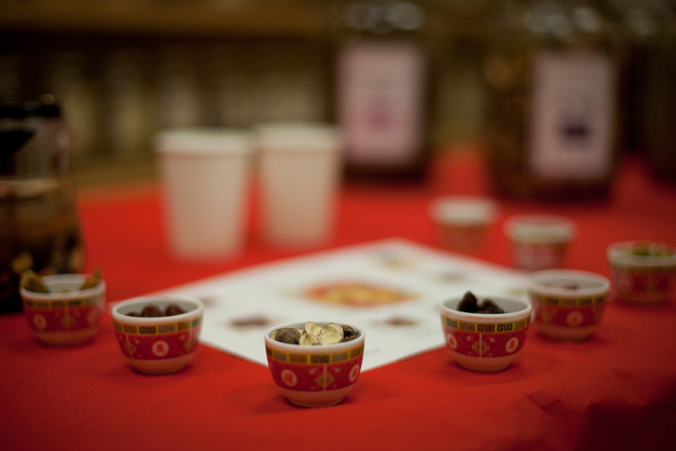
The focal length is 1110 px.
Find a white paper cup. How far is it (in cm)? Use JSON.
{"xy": [205, 190], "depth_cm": 105.5}
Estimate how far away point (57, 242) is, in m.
0.892
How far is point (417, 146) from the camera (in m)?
1.453
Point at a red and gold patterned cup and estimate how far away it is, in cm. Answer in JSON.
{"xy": [314, 368], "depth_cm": 67.4}
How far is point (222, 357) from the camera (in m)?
0.775
